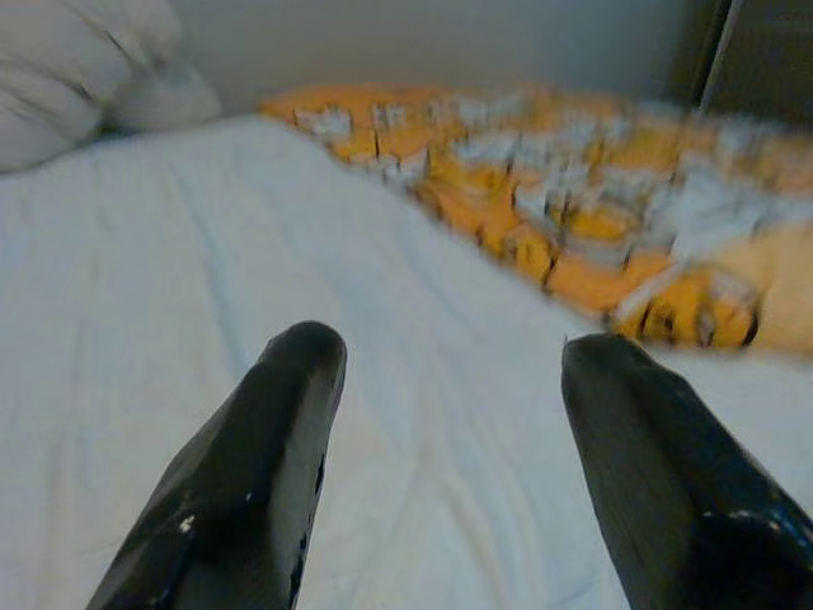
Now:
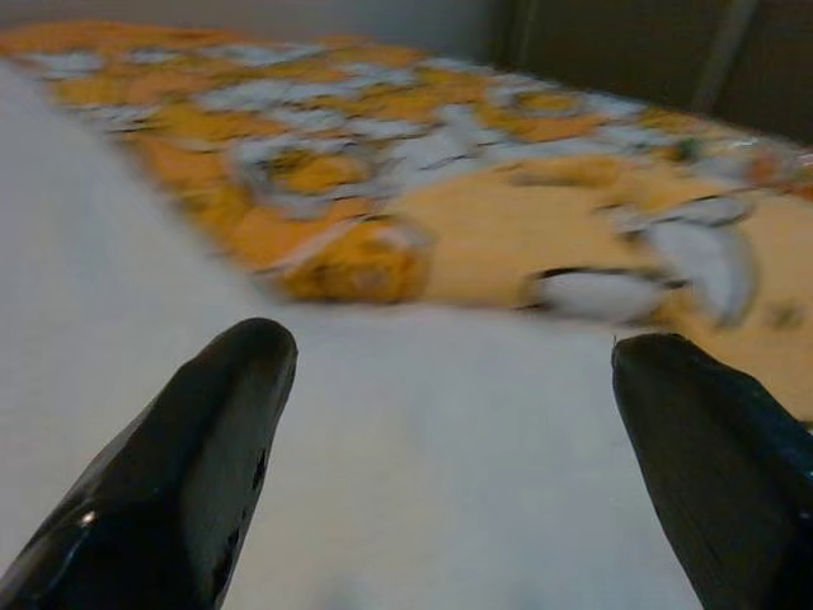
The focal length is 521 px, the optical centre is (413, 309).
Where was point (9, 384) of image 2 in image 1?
[438, 402]
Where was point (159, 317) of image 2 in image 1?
[523, 352]
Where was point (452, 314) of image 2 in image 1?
[795, 367]
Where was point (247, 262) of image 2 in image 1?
[576, 306]
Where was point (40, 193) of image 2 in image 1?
[368, 237]
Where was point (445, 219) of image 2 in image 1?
[770, 272]
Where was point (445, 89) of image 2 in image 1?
[665, 133]
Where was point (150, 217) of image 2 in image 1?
[467, 260]
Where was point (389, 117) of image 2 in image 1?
[626, 164]
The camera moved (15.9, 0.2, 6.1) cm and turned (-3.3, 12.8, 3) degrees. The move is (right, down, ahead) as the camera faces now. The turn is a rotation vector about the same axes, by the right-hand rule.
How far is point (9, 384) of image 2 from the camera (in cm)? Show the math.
In image 1: (438, 402)
Lens distortion: small
With the camera's turn undone = (438, 402) rotated by (3.3, -12.8, -3) degrees = (325, 374)
Parallax in x = 325 - 9 = 316 px
Pixels from centre = 325 - 413 = -88 px
Depth = (focal length * move right - pixels from centre * move ahead) / parallax = (521 * 15.9 - (-88) * 6.1) / 316 = (8283.9 - (-536.8)) / 316 = 8820.7 / 316 = 27.9 cm
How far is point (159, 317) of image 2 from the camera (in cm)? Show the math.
In image 1: (523, 352)
Lens distortion: small
With the camera's turn undone = (523, 352) rotated by (3.3, -12.8, -3) degrees = (406, 319)
Parallax in x = 406 - 159 = 247 px
Pixels from centre = 406 - 413 = -7 px
Depth = (focal length * move right - pixels from centre * move ahead) / parallax = (521 * 15.9 - (-7) * 6.1) / 247 = (8283.9 - (-42.7)) / 247 = 8326.6 / 247 = 33.7 cm
